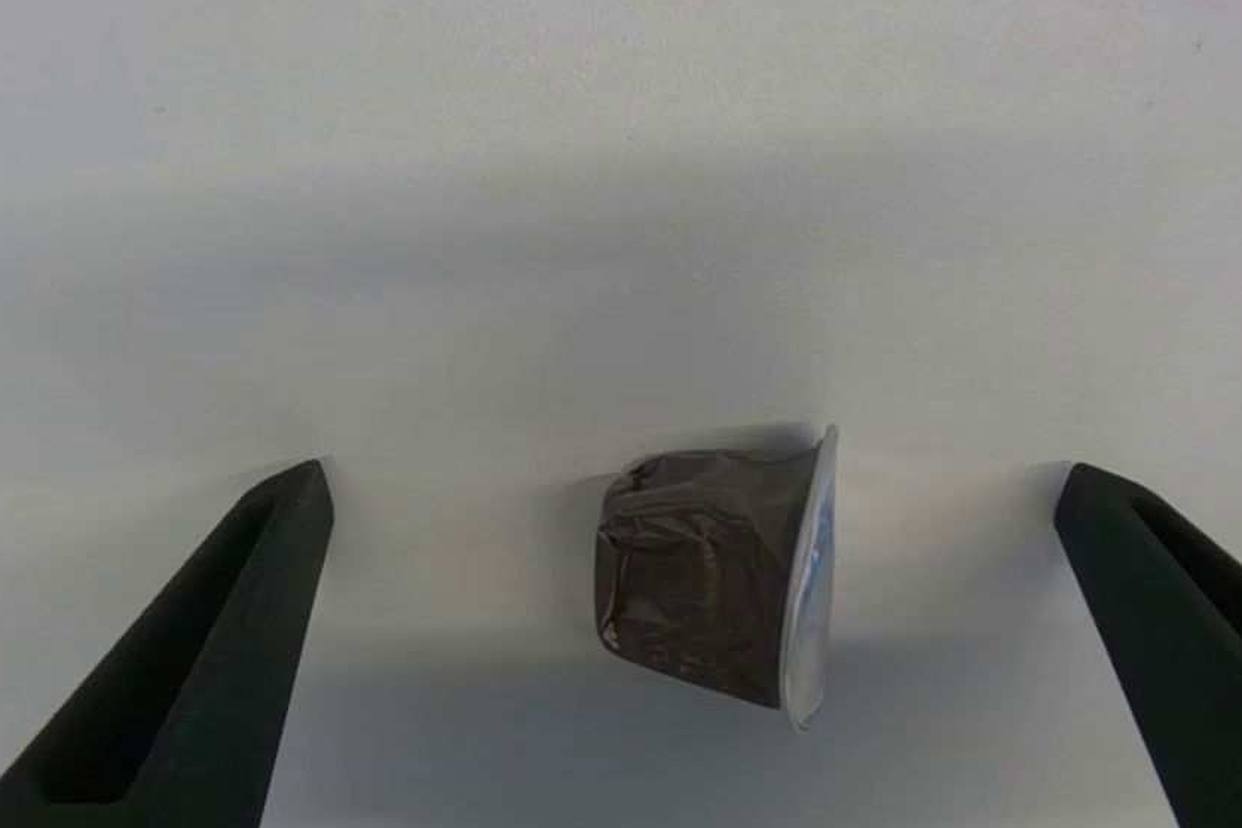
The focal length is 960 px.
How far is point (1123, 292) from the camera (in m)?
0.117
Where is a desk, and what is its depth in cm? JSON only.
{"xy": [621, 177], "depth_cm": 11.2}
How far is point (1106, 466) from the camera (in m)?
0.125
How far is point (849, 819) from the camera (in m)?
0.142
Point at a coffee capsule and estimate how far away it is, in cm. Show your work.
Location: (719, 577)
Opposite edges: (710, 689), (716, 449)
Size in pixels = sqrt((716 - 710)^2 + (689 - 449)^2) = 240 px
Real size ≈ 2.9 cm
Depth = focal length * real size / size in pixels = 960 * 2.9 / 240 = 11.6 cm
